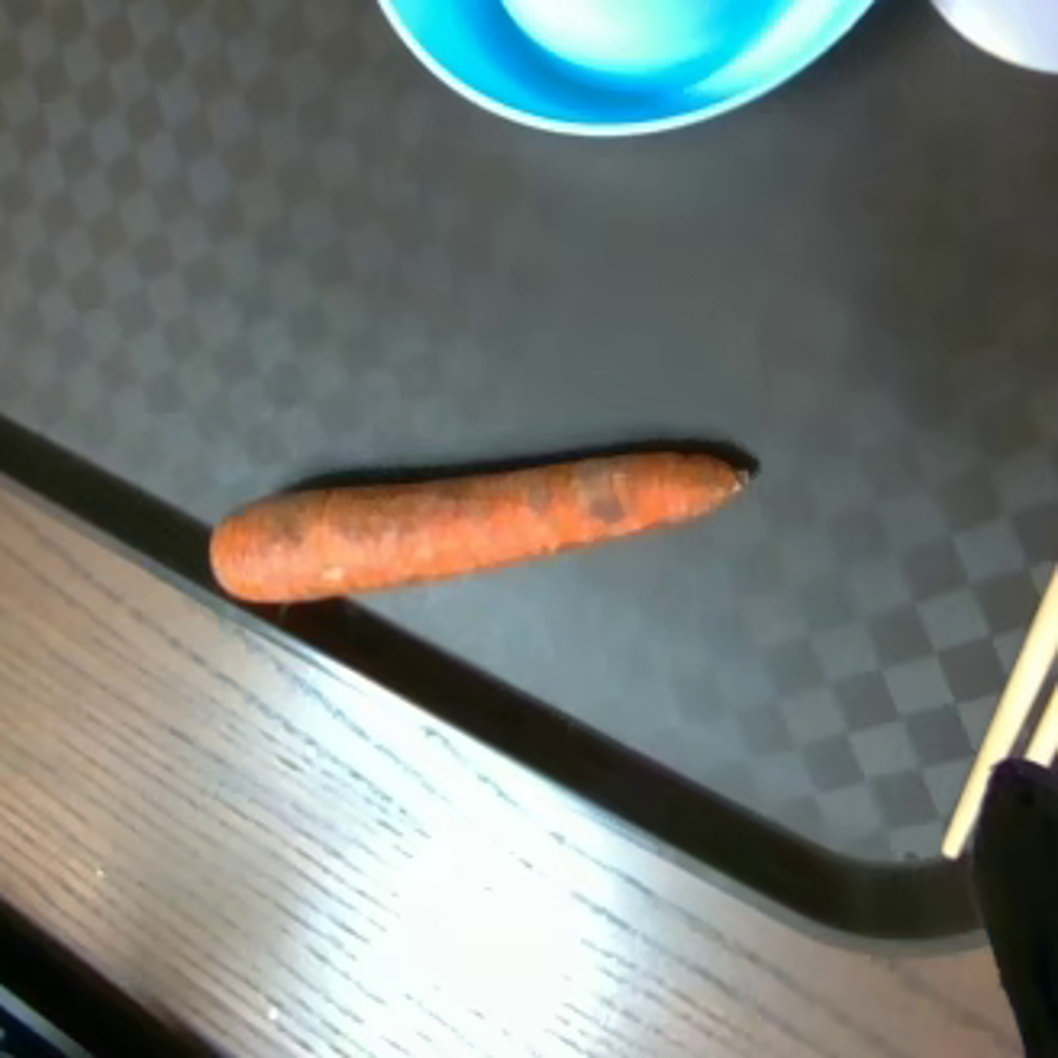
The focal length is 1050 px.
Q1. If x were measured rightward from the left edge, which of the carrot at pixel (317,543) and the image centre would have the higher x, the object or the centre?
A1. the centre

Q2. Suppose a robot drags the carrot at pixel (317,543) a little to the right. Relative to the image, is that toward the centre or away from the centre?
A2. toward the centre

